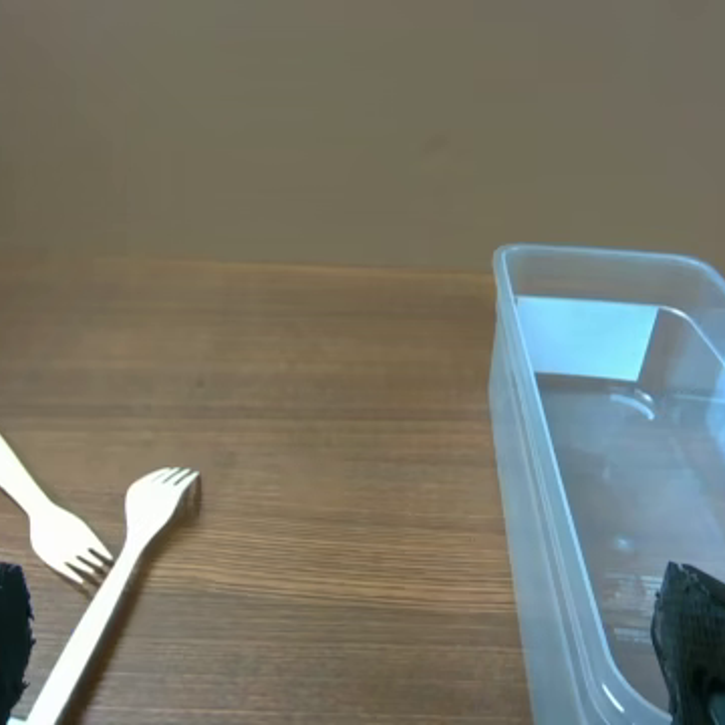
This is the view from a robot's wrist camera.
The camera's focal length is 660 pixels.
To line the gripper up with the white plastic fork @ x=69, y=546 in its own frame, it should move 132 millimetres to the left and 143 millimetres down.
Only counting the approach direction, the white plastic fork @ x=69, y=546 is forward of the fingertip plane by 170 millimetres.
